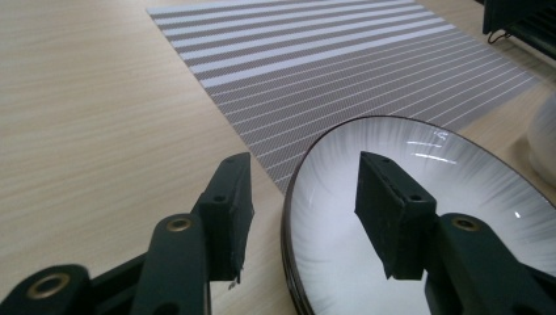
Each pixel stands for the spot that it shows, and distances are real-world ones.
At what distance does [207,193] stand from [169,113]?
0.176 m

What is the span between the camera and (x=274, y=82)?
0.934 ft

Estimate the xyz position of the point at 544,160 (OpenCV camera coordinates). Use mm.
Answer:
(240, 3, 255)

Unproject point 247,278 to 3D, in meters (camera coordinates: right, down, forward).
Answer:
(-0.018, 0.071, 0.166)

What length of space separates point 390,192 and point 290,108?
198mm

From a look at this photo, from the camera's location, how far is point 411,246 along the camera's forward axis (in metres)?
0.073

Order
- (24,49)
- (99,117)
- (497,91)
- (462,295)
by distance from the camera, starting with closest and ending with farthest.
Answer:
(462,295), (99,117), (24,49), (497,91)

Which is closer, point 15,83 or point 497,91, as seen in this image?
point 15,83

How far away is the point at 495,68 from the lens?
407 millimetres

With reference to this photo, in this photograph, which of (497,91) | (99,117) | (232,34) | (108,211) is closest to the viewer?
(108,211)

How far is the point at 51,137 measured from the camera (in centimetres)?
19.7

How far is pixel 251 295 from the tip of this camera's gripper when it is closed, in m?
0.089

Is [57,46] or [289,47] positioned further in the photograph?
[289,47]

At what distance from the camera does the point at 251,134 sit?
23.6 cm

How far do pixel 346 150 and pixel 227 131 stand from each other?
0.096 m

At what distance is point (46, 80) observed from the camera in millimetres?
227

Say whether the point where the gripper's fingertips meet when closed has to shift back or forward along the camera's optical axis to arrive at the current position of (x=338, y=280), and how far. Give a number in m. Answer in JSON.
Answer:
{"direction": "forward", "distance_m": 0.048}

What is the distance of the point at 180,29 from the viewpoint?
1.016 ft

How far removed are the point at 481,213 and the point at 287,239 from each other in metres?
0.159

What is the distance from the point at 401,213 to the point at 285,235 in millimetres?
76

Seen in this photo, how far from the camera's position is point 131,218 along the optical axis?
0.572 feet

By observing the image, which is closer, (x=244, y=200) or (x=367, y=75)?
(x=244, y=200)

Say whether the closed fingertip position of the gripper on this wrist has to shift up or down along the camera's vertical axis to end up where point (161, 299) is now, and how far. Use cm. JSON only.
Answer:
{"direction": "down", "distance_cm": 1.7}

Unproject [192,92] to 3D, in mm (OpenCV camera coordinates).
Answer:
(-77, -58, 252)

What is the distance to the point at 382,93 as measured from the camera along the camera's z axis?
311 millimetres

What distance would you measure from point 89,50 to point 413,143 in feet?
0.964

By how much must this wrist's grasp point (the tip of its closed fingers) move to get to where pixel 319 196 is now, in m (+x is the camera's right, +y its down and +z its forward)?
(0.016, 0.017, 0.068)
